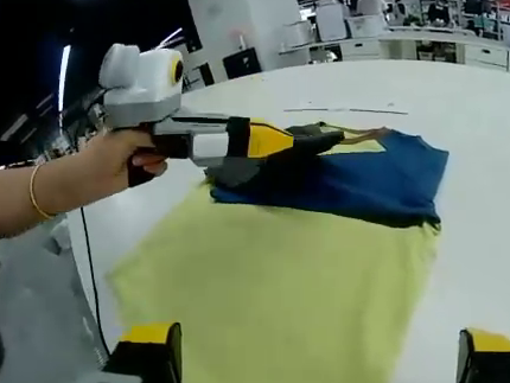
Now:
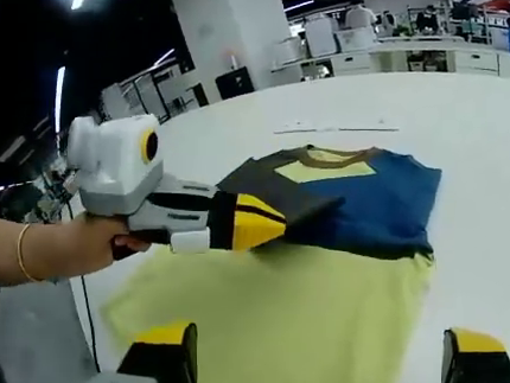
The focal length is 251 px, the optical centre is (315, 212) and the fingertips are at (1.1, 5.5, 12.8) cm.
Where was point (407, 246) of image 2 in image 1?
[415, 214]
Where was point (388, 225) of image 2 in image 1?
[398, 197]
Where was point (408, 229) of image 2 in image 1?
[416, 200]
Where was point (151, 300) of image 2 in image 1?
[160, 264]
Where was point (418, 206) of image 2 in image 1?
[425, 182]
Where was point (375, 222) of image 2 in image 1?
[385, 193]
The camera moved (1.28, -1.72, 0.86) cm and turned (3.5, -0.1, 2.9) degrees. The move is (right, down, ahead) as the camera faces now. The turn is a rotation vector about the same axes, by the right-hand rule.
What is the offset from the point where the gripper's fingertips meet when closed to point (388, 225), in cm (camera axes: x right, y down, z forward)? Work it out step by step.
In image 1: (398, 197)
Lens distortion: too large to triangulate
Depth ≈ 24.4 cm
Right of the camera ≈ 7.3 cm
Down from the camera ≈ 1.3 cm
Offset = (right, down, depth) - fingertips = (7.3, 1.3, 24.4) - (1.1, 5.5, 12.8) = (6.2, -4.2, 11.6) cm
Between the fingers? no
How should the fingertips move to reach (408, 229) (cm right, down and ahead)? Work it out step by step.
In image 1: (416, 200)
Lens distortion: too large to triangulate
Depth ≈ 23.0 cm
Right of the camera ≈ 9.0 cm
Down from the camera ≈ 1.6 cm
Offset = (right, down, depth) - fingertips = (9.0, 1.6, 23.0) - (1.1, 5.5, 12.8) = (7.9, -3.9, 10.2) cm
Between the fingers? no
